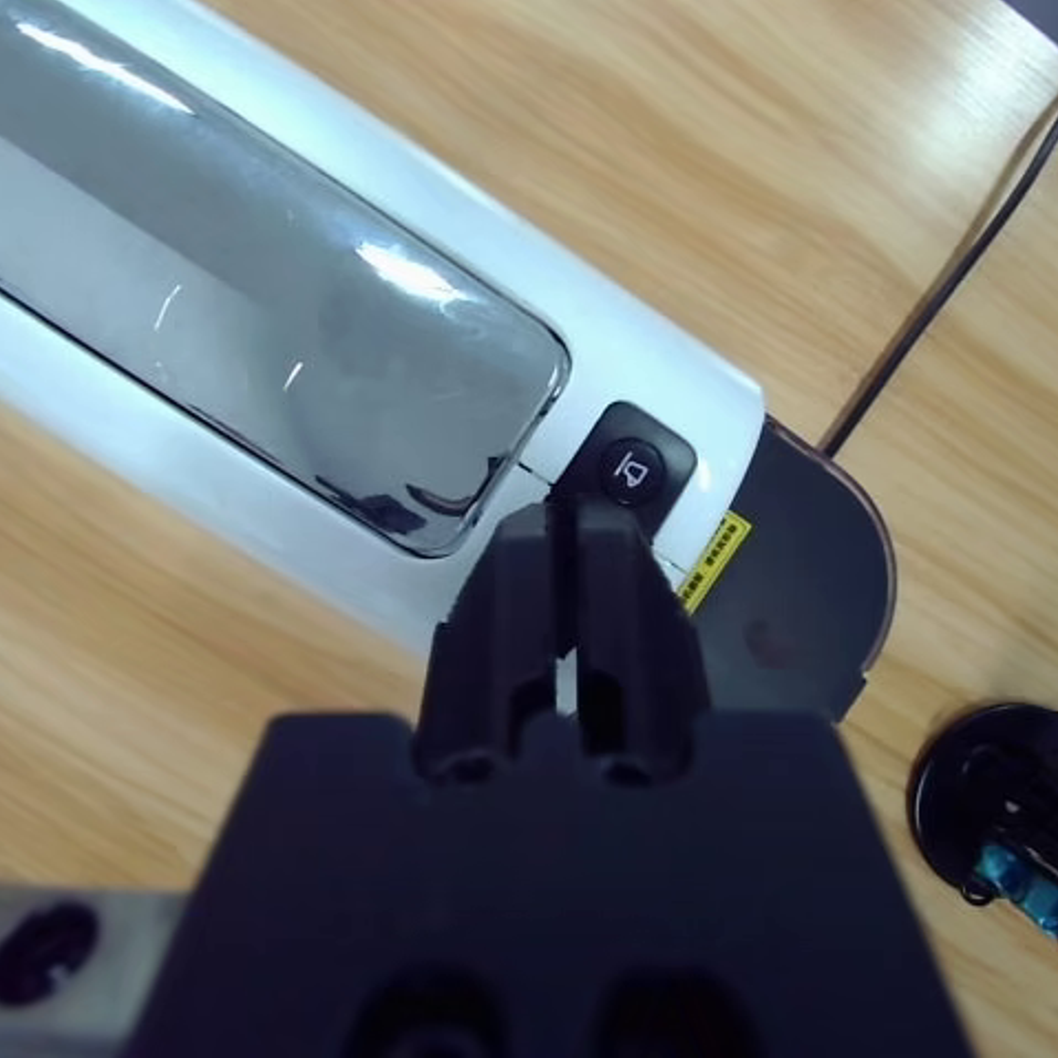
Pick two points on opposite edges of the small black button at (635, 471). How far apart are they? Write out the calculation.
True size ≈ 1.2 cm
Edges: (599, 471), (663, 471)
Size in the image = 663 - 599 = 64 px
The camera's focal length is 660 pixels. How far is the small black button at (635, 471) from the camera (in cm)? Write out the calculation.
Distance = focal length × true size / size in the image = 660 × 1.2 / 64 = 12.4 cm
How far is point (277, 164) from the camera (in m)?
0.117
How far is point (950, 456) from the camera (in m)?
0.352
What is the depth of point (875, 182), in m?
0.339
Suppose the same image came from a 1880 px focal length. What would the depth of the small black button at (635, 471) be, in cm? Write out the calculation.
Distance = focal length × true size / size in the image = 1880 × 1.2 / 64 = 35.2 cm
